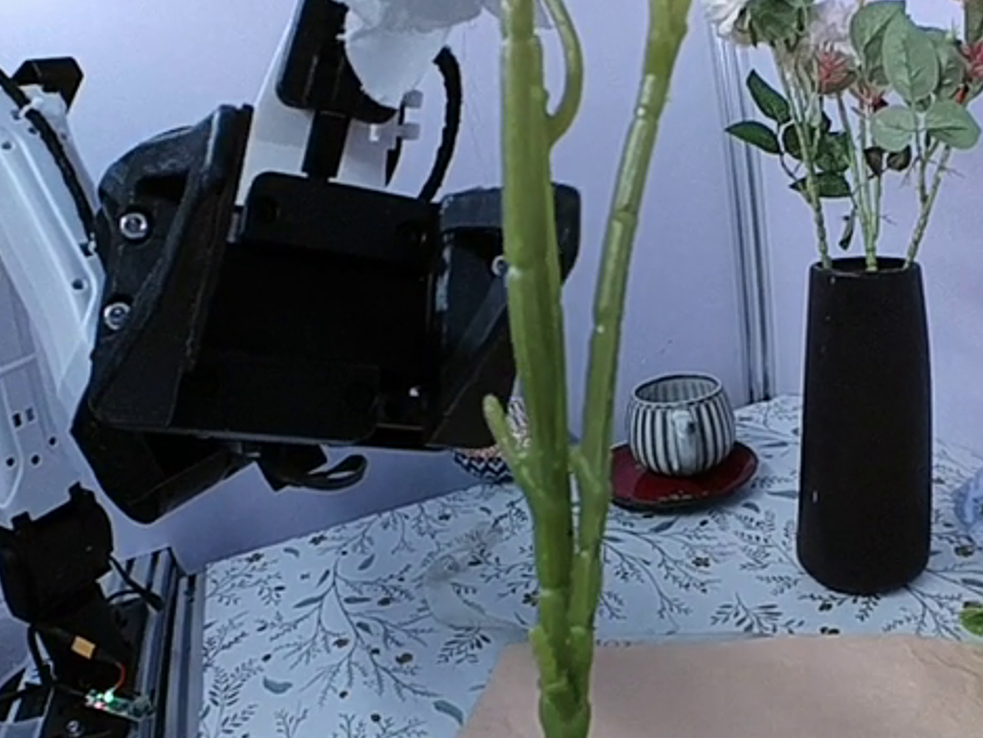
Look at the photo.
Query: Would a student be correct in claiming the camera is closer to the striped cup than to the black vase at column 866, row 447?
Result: no
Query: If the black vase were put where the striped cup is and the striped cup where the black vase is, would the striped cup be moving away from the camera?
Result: no
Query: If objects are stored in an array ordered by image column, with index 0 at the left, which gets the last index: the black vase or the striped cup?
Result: the black vase
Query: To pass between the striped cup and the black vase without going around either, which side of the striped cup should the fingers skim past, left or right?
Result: right
